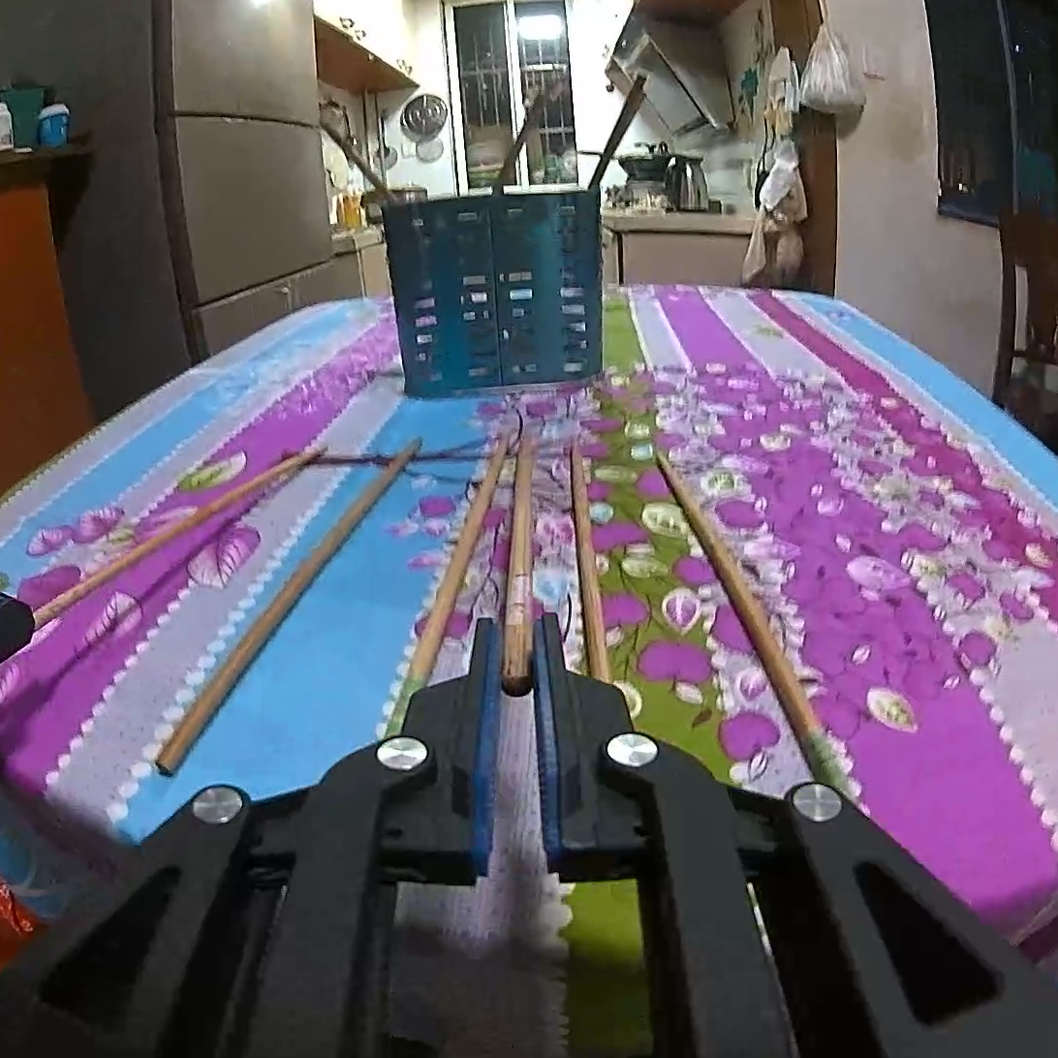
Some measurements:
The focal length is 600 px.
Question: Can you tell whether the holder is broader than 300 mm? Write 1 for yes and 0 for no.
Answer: 0

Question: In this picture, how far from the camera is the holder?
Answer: ~379 mm

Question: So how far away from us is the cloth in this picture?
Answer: ~227 mm

